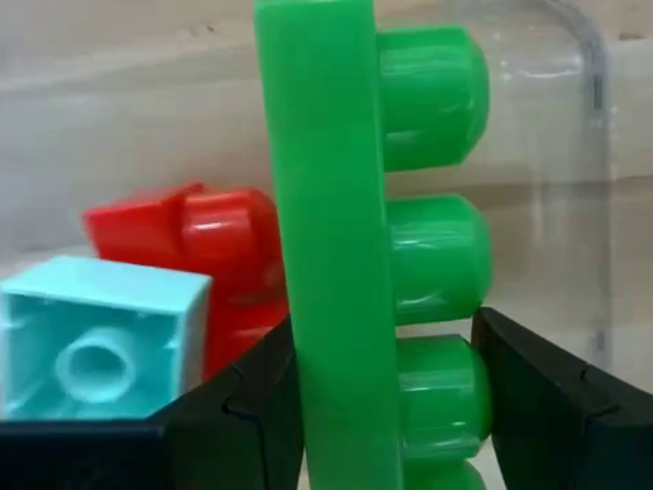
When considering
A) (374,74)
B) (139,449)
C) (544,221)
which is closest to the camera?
(139,449)

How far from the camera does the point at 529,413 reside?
7.2cm

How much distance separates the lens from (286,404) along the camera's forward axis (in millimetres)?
75

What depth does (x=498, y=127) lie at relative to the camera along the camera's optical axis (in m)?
0.121

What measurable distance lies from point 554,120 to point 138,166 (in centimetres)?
11.9

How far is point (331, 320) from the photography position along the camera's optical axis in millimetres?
78

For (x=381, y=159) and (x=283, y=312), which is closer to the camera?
(x=381, y=159)

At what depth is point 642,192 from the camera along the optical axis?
123mm

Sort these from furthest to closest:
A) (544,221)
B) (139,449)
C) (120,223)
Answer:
(544,221), (120,223), (139,449)

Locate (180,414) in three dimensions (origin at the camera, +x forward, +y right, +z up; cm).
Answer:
(6.0, -1.9, -2.3)

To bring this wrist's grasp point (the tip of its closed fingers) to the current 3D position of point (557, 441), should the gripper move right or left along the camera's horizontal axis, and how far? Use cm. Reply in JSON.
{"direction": "right", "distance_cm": 1.8}

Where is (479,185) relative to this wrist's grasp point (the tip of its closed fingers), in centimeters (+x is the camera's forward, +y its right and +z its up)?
(1.7, 2.7, 3.7)

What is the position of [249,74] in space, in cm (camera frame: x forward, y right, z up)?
(12.2, -2.1, 4.7)

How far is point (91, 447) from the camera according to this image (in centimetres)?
3.6

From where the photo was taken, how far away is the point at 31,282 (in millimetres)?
86

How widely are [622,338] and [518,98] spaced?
8.5 cm

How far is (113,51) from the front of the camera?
4.83 inches

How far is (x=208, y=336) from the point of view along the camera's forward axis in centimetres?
10.9

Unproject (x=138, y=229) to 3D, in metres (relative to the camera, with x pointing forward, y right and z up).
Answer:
(0.104, -0.043, 0.004)

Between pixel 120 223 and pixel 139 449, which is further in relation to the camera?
pixel 120 223

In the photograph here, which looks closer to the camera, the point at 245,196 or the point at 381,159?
the point at 381,159

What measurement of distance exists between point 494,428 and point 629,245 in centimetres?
8.0

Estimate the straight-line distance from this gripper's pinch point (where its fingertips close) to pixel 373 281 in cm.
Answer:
3.6

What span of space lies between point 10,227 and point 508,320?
0.145 m

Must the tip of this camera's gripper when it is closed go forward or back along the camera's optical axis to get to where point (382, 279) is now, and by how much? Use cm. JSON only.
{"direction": "back", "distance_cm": 3.2}
